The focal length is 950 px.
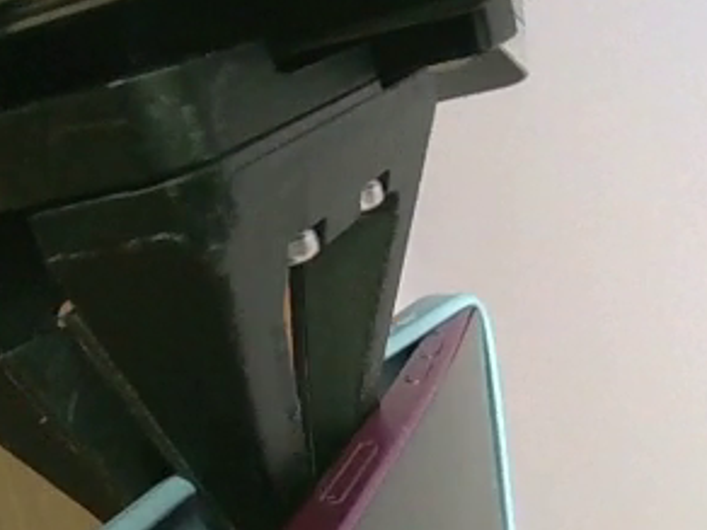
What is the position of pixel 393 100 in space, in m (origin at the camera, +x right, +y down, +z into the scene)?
(0.005, -0.021, 0.128)

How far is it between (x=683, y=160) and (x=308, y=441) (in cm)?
41.4

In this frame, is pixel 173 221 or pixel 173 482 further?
pixel 173 482

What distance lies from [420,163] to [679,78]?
0.403 m

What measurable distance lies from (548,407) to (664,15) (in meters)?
0.218

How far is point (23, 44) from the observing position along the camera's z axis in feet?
0.316

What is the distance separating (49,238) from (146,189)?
1.2 centimetres

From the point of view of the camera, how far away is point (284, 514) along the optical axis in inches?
4.46

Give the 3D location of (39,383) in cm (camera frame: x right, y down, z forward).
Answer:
(-3.7, 1.4, 11.0)

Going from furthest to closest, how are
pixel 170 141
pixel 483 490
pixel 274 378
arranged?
pixel 483 490 → pixel 274 378 → pixel 170 141

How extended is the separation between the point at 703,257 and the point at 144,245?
451mm

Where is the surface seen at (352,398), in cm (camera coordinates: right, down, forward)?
(0.0, 1.9, 13.5)

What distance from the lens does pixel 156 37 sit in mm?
96

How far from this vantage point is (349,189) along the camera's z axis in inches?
4.52

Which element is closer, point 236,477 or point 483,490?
point 236,477

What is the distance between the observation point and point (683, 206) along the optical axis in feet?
1.633

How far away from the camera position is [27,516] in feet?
1.073

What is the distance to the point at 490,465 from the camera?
20.4 centimetres

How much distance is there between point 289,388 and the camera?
0.355 feet

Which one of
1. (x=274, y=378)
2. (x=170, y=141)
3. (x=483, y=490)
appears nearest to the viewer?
(x=170, y=141)

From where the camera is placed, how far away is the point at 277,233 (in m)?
0.098

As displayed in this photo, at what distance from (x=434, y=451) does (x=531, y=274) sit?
0.409m
